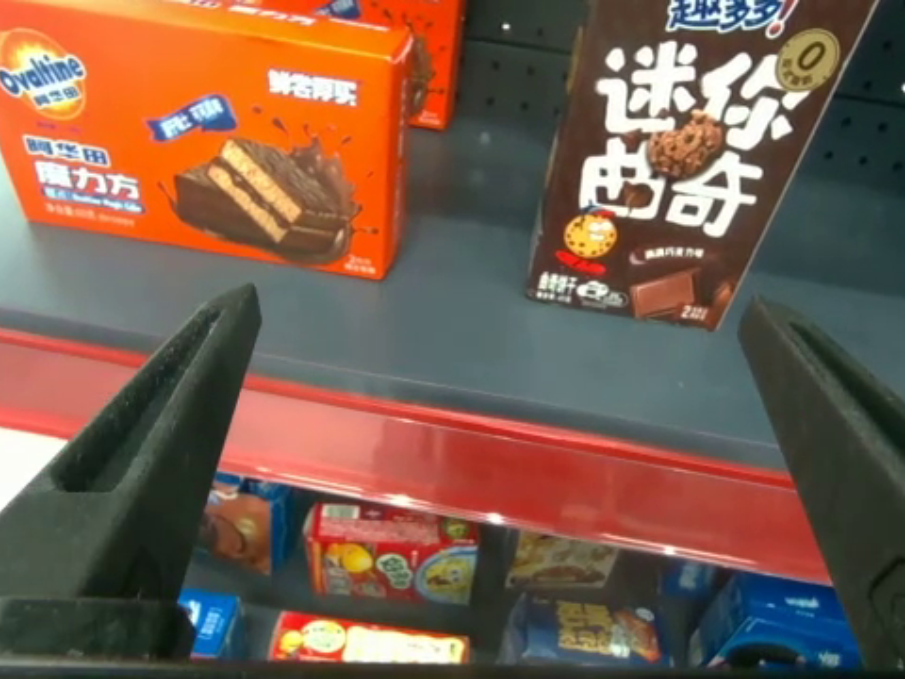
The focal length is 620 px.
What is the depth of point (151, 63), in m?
0.231
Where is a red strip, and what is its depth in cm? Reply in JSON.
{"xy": [411, 444], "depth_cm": 22.8}
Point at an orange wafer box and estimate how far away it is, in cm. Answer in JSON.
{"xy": [197, 131], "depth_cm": 24.6}
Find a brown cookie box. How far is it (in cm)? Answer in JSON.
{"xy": [698, 161], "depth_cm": 23.3}
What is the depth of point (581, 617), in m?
0.443
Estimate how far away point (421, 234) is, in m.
0.319
